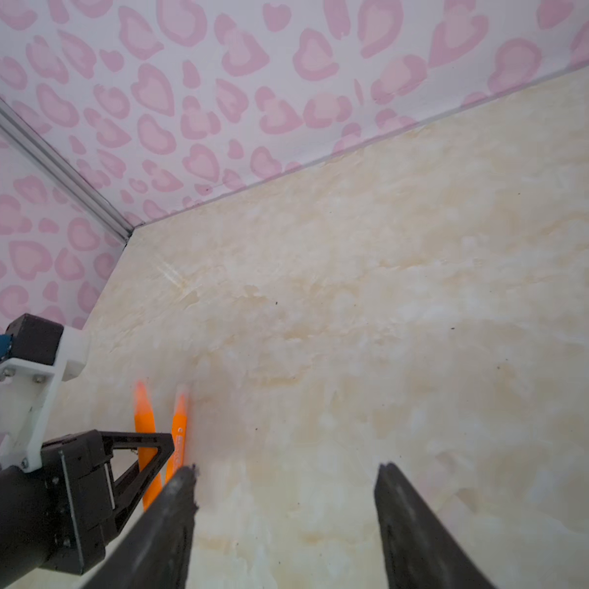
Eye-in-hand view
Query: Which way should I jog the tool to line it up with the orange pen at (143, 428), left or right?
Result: left
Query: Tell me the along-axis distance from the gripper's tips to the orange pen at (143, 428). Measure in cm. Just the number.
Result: 13.9
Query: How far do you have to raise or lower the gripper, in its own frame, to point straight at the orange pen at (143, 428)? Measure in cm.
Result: down: 12.9
